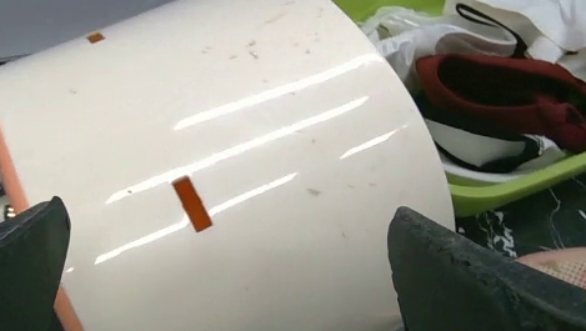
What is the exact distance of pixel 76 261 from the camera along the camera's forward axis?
191mm

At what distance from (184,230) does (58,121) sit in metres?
0.072

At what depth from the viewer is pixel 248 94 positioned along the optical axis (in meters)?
0.228

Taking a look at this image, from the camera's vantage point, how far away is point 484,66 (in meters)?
0.457

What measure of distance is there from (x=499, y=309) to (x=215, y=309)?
0.138m

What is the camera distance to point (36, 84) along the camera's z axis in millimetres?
231

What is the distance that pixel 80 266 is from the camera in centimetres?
19.1

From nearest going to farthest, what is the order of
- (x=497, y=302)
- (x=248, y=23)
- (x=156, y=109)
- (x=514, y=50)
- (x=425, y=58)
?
(x=497, y=302) → (x=156, y=109) → (x=248, y=23) → (x=425, y=58) → (x=514, y=50)

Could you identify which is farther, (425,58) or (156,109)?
(425,58)

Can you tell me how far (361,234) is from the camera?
231 millimetres

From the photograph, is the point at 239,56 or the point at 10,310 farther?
the point at 239,56

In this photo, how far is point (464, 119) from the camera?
16.69 inches

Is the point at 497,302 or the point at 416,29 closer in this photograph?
the point at 497,302

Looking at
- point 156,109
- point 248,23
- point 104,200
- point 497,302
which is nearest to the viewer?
point 497,302

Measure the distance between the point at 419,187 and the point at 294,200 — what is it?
5.7 centimetres

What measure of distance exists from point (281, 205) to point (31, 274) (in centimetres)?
11.4

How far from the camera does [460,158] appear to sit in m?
0.448

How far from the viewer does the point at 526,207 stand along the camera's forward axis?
1.570 feet

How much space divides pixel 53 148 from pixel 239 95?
0.079 meters

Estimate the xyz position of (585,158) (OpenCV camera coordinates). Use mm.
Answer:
(208, -6, 410)

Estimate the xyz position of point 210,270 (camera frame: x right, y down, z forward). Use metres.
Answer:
(-0.032, 0.040, 0.206)

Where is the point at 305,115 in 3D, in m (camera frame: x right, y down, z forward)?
(0.005, -0.021, 0.228)

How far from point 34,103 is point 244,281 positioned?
0.387 ft
